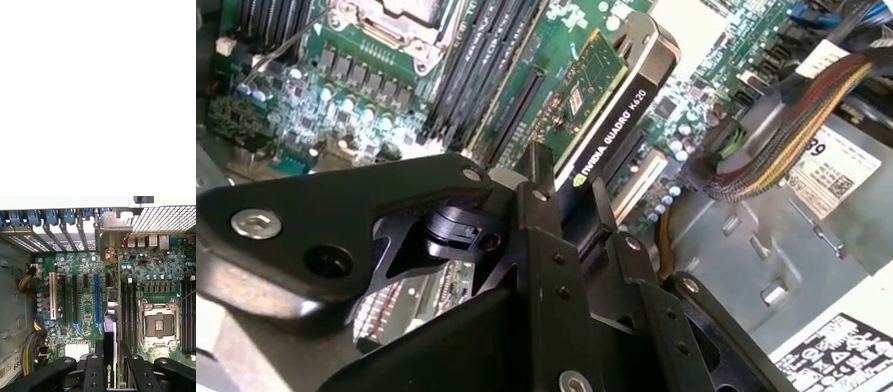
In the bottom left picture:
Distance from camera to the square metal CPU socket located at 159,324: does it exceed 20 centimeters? Yes
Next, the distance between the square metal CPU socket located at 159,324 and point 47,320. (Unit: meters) Best guess: 0.207 meters.
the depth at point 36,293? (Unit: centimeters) Roughly 30.2 centimeters.
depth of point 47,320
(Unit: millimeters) The camera is 297 millimeters from point 47,320.
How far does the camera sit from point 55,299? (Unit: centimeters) Roughly 29.2 centimeters from the viewpoint.
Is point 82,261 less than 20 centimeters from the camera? No
